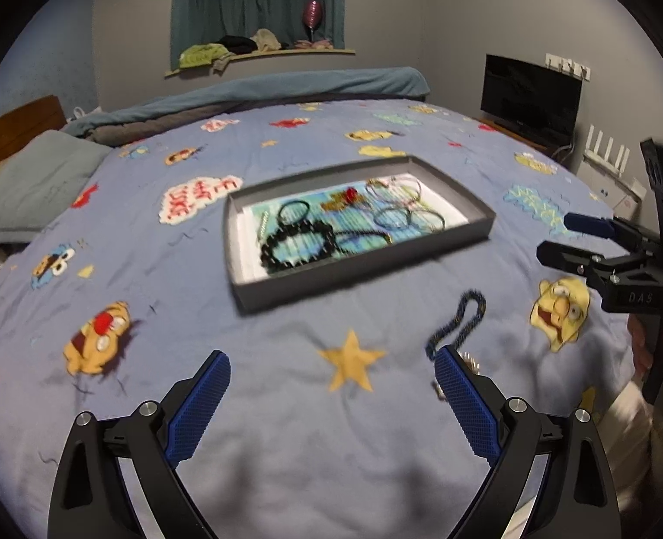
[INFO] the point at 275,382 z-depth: 17.8 cm
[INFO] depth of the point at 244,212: 35.4 cm
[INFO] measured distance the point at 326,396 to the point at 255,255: 17.2 cm
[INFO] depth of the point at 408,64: 196.2 cm
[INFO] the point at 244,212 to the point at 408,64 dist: 266.9 cm
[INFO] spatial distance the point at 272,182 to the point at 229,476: 34.4 cm
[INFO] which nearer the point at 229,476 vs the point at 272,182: the point at 229,476
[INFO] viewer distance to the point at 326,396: 17.4 cm
